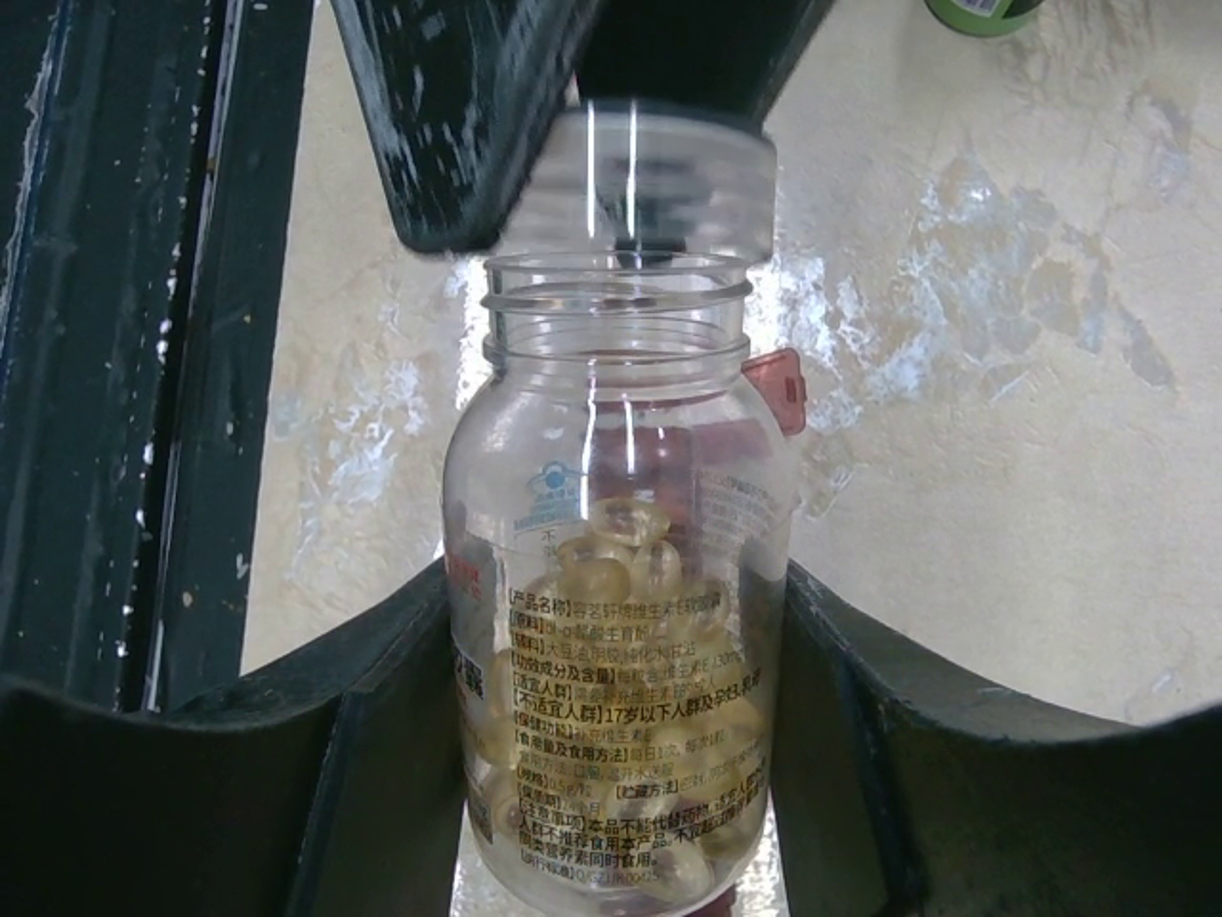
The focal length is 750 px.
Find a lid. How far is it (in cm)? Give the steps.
Position in the image: (634, 176)
Edges: (637, 250), (647, 103)
Apparent size = sqrt((647 - 637)**2 + (250 - 103)**2) = 147 px
Actual size ~ 1.5 cm
Distance = focal length * actual size / apparent size = 750 * 1.5 / 147 = 7.7 cm
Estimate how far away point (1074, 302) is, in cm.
28.0
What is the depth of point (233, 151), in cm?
30.4
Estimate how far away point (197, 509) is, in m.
0.28
